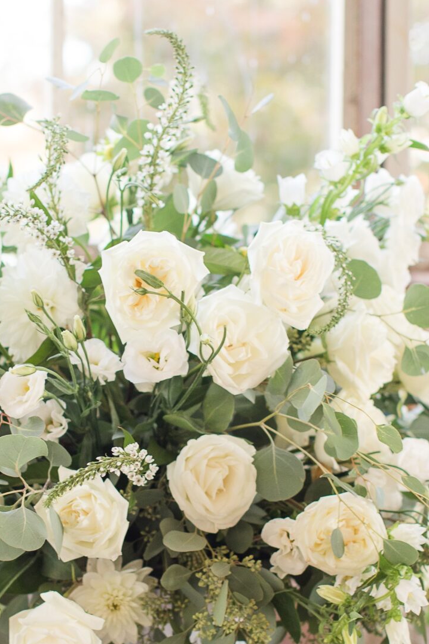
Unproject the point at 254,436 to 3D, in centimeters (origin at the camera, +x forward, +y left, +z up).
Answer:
(133, -4, -11)

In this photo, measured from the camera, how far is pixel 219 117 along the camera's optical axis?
240 cm

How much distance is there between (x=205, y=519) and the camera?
1.22 meters

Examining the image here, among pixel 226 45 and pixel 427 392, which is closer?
pixel 427 392

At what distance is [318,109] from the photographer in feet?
8.39

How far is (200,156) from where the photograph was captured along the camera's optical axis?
4.58 feet

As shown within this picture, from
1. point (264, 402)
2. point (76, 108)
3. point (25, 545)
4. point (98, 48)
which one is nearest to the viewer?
point (25, 545)

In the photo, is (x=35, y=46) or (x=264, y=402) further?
(x=35, y=46)

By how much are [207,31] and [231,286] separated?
6.07ft

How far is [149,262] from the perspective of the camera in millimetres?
1193

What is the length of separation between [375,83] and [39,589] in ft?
3.68

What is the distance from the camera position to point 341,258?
50.6 inches

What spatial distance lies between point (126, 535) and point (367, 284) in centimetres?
33

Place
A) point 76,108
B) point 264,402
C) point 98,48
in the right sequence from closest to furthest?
point 264,402 < point 76,108 < point 98,48

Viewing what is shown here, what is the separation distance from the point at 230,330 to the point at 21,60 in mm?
1099

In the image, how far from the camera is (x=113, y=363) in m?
1.24

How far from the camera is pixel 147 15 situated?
2850 millimetres

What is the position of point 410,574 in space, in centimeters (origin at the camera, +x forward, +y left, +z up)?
(123, -18, -23)

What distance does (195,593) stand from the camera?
4.13 ft

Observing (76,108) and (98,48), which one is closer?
(76,108)

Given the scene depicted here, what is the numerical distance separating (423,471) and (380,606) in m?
0.16

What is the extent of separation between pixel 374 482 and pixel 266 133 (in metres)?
2.35

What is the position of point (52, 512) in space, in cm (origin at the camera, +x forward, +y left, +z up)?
(117, 14, -16)
